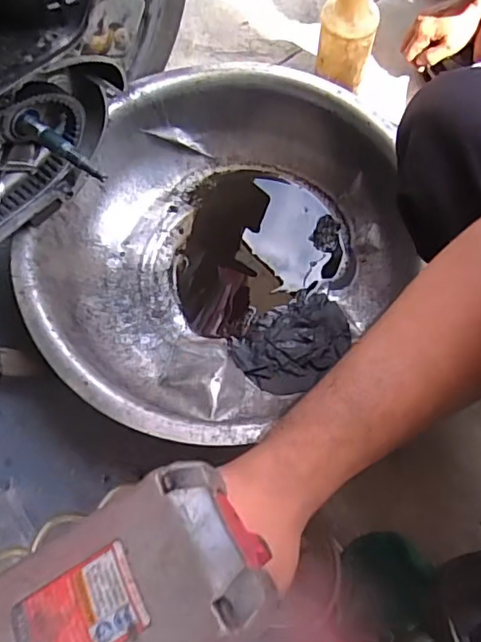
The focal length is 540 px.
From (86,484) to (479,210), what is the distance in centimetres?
56.3

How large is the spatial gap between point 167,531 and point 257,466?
113 mm

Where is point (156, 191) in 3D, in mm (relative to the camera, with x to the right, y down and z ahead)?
(-126, -200, 814)

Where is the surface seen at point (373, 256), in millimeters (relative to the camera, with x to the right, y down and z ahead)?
(191, -94, 755)

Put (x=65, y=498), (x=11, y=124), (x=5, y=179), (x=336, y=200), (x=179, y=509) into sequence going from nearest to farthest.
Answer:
(x=179, y=509)
(x=11, y=124)
(x=5, y=179)
(x=65, y=498)
(x=336, y=200)

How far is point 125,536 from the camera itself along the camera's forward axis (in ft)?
0.648

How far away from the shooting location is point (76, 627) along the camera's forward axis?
0.618 feet

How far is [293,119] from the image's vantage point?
30.29 inches

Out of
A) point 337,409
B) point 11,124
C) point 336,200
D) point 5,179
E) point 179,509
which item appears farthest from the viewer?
point 336,200

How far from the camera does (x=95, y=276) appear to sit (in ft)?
2.504

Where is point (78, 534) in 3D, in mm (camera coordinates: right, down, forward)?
(-57, 74, 204)

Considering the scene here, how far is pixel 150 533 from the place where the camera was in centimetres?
19.5

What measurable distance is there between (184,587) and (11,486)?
0.585m

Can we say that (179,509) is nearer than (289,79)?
Yes

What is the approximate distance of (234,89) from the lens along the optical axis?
74.2 centimetres

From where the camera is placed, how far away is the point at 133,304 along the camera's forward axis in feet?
2.526

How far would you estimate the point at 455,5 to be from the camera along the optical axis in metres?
0.759

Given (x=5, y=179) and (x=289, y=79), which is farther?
(x=289, y=79)

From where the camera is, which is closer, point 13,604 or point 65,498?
point 13,604

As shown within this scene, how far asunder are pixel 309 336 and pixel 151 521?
0.557 metres

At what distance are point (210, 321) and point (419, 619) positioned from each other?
108.7 cm

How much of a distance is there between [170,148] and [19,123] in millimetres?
286

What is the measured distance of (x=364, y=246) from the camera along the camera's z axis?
76.8 cm
